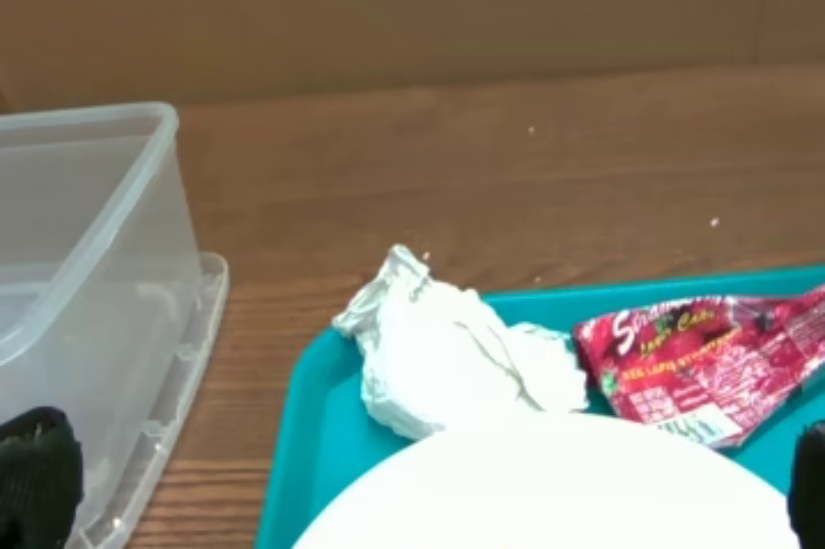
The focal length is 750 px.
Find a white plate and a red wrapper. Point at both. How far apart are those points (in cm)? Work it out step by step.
White plate: at (582, 492), depth ≈ 25.6 cm
Red wrapper: at (699, 364), depth ≈ 30.3 cm
Gap in the image plane ≈ 6.6 cm
Depth gap = 30.3 - 25.6 = 4.7 cm
Straight-line distance = √(gap in the image plane² + depth gap²) = √(6.6² + 4.7²) = 8.1 cm
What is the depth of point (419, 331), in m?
0.30
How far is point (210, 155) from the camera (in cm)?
55.3
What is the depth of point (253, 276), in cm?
41.8
